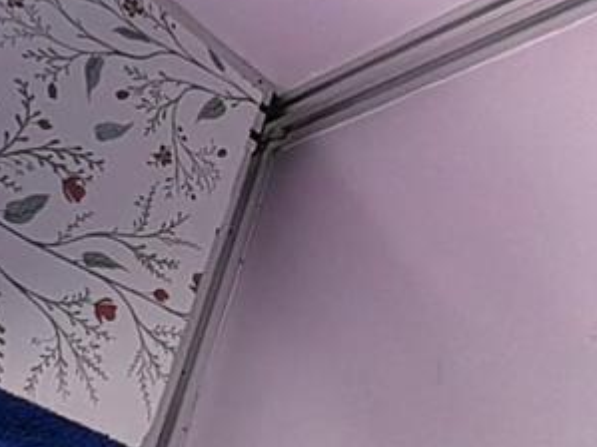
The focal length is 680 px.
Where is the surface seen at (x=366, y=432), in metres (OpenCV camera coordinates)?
(0.039, 0.112, 0.357)

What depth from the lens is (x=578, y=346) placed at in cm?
29.9

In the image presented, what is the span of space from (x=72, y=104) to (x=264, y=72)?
19.3 cm

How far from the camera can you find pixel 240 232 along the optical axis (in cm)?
48.5

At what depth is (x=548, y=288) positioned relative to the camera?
32.8 centimetres

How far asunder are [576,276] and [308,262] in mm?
198

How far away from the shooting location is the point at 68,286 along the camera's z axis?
1.215 ft

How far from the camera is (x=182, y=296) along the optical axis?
1.405ft

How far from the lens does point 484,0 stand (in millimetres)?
438

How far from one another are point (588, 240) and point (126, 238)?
0.264 meters

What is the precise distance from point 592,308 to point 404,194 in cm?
16.6

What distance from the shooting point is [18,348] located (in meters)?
0.340

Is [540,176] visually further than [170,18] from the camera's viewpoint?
No

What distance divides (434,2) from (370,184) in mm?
135

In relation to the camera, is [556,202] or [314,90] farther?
[314,90]

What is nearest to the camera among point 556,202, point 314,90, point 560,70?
point 556,202

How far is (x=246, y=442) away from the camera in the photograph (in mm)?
406

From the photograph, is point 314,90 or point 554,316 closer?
point 554,316

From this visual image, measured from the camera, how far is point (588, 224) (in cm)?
33.0

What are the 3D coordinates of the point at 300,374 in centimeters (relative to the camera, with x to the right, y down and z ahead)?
(0.3, 9.3, 41.4)

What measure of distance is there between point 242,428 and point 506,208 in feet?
0.675

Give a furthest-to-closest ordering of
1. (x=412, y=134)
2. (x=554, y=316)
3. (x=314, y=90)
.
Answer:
(x=314, y=90), (x=412, y=134), (x=554, y=316)

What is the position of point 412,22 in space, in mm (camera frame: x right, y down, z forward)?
(85, -143, 475)
